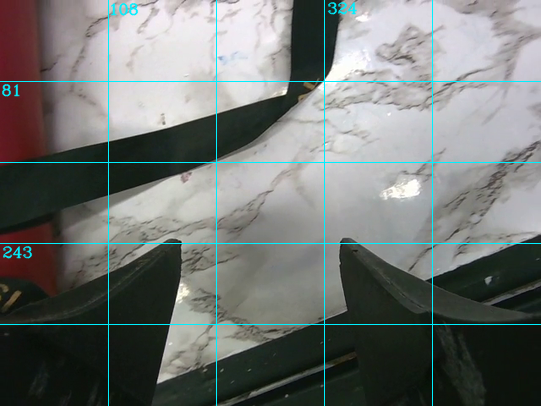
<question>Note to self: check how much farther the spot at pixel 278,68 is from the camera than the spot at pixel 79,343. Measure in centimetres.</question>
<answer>The depth of the spot at pixel 278,68 exceeds that of the spot at pixel 79,343 by 10.2 cm.</answer>
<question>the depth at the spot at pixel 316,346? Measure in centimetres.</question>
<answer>The z-distance from the camera to the spot at pixel 316,346 is 19.5 cm.</answer>
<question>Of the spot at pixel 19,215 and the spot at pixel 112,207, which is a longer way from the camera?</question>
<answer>Comparing how far the spot at pixel 19,215 and the spot at pixel 112,207 are from the camera, the farther is the spot at pixel 112,207.</answer>
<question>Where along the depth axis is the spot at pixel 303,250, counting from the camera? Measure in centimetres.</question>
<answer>Relative to the camera, the spot at pixel 303,250 sits at a depth of 18.7 cm.</answer>
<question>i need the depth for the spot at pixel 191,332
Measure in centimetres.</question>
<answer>The distance from the camera to the spot at pixel 191,332 comes out to 19.5 cm.</answer>
